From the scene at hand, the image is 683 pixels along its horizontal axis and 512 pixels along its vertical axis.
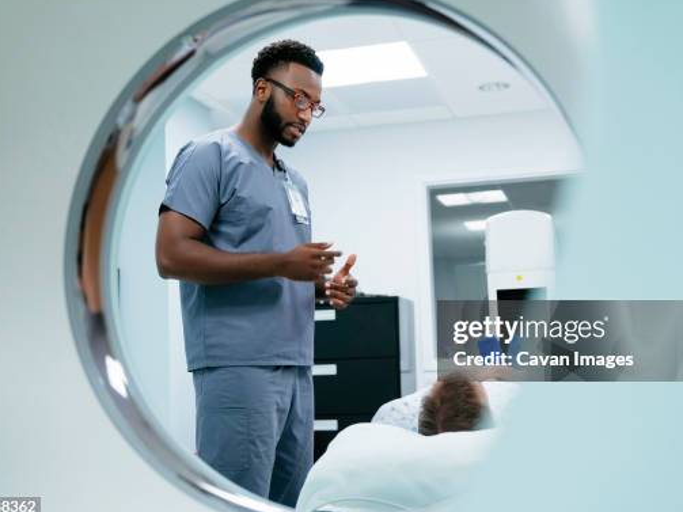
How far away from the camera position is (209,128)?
3.99m

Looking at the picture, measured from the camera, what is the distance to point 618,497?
0.53 m

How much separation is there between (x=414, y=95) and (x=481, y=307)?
2.87 meters

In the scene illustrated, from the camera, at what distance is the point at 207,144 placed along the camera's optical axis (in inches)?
52.7

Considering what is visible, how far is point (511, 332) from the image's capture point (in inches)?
25.0

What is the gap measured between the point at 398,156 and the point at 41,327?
3327 millimetres

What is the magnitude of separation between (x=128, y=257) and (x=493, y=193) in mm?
2082

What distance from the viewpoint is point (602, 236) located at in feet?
1.75

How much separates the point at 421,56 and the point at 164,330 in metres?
1.69

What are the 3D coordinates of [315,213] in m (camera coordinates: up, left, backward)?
(0.22, 0.13, -4.00)

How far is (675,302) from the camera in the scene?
529 millimetres

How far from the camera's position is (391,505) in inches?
35.5

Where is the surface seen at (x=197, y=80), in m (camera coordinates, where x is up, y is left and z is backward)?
(0.15, 0.13, -0.69)

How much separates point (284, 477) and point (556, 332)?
88cm

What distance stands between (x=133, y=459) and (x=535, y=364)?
0.33m

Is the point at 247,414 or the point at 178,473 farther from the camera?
the point at 247,414

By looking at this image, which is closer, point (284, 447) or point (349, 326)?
point (284, 447)

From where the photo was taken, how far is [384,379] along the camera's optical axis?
3.30m

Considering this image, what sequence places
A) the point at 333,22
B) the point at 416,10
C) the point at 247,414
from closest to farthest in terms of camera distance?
the point at 416,10, the point at 247,414, the point at 333,22

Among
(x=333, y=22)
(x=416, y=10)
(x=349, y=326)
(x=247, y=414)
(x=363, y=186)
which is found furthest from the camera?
(x=363, y=186)

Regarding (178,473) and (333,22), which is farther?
(333,22)

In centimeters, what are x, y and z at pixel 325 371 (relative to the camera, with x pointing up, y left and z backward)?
(-49, 7, -334)

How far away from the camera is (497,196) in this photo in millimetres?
4575
